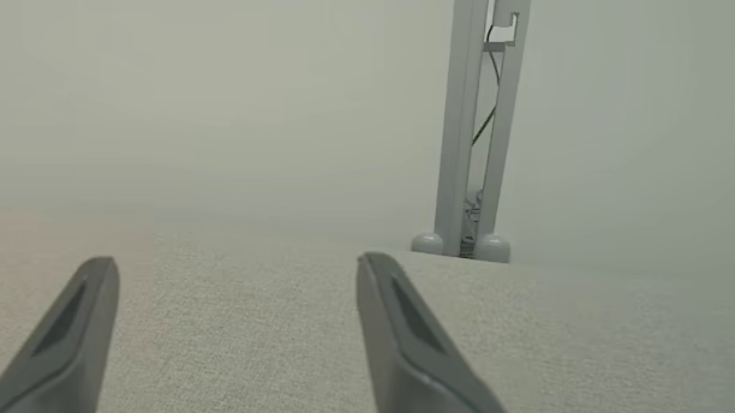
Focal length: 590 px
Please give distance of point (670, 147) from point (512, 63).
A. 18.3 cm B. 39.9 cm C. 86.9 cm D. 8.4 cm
A
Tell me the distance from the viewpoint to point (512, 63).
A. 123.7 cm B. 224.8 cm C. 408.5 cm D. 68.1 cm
D
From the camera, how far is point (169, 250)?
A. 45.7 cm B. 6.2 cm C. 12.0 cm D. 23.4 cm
A
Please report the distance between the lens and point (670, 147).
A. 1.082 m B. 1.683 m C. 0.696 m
C
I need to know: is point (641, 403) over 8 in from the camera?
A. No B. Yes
B
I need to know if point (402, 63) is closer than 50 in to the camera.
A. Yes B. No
A
